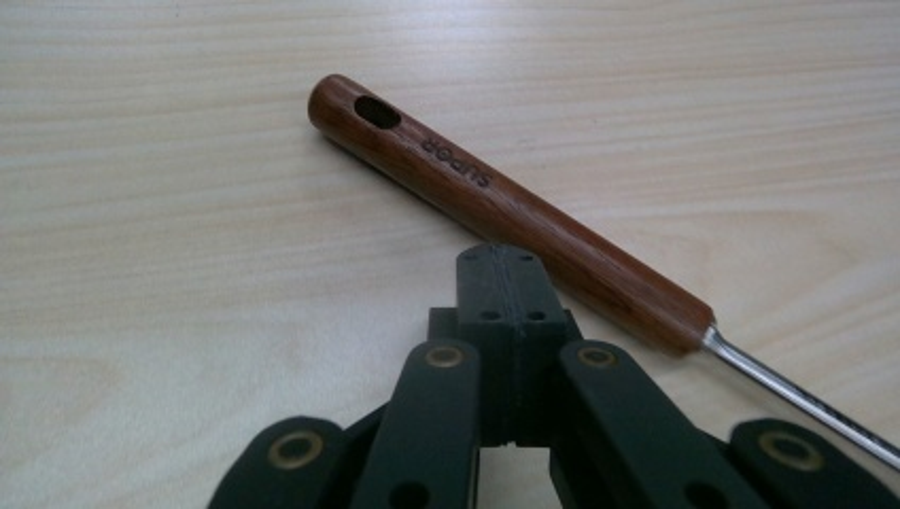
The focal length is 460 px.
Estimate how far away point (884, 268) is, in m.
0.152
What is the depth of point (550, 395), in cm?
7.3
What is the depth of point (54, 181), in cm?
13.1
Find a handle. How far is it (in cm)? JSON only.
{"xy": [510, 213], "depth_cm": 11.3}
